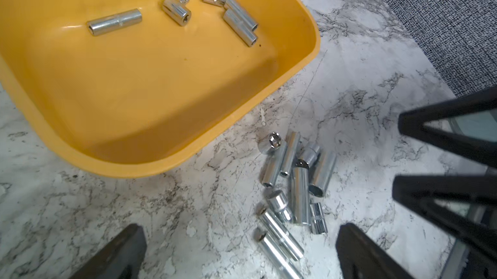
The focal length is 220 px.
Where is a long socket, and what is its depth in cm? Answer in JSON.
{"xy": [300, 202], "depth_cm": 19.3}
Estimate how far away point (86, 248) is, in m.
0.131
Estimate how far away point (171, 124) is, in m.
0.182
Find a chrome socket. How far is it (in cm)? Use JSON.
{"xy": [108, 24], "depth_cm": 18.5}
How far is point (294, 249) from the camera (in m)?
0.176
